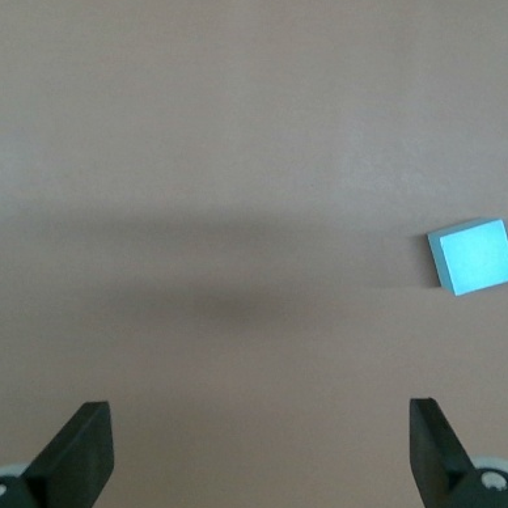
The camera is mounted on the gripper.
(1) Is the light blue cube at a distance of less than 20 centimeters from the tips of the gripper fingers?
[A] Yes [B] No
Solution: [B] No
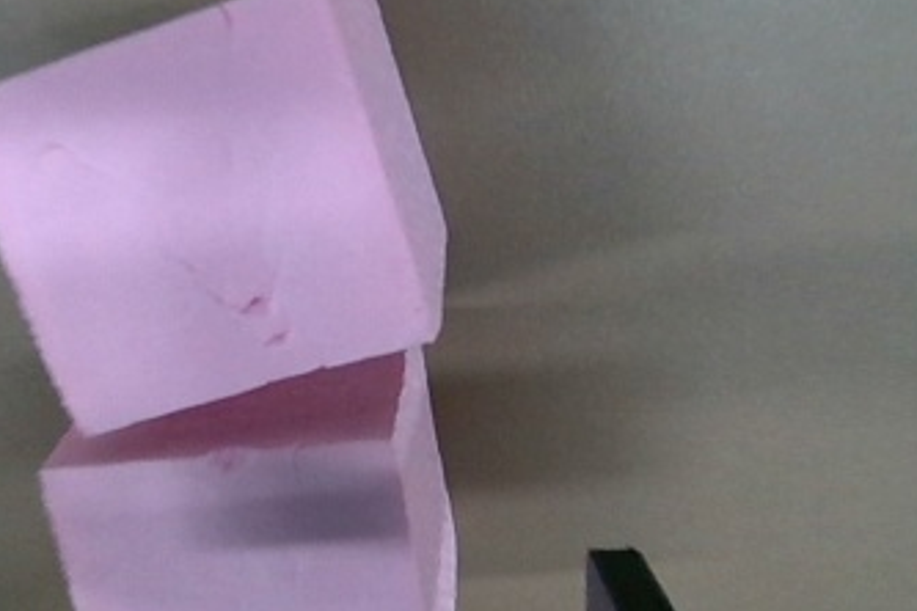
(2) Is the pink block @ (207, 191) at a distance of less than 3.9 centimeters from the tips of the gripper fingers?
[A] No [B] Yes
Solution: [A] No
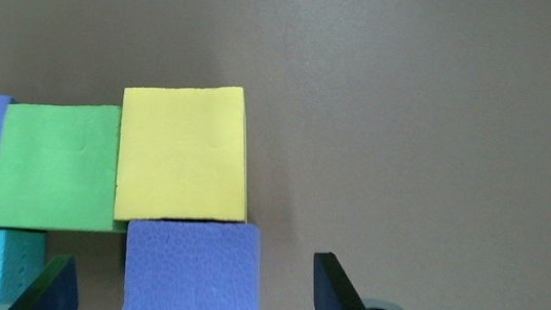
(3) Is the green block at a distance of less than 3 centimeters from the tips of the gripper fingers?
[A] Yes [B] No
Solution: [B] No
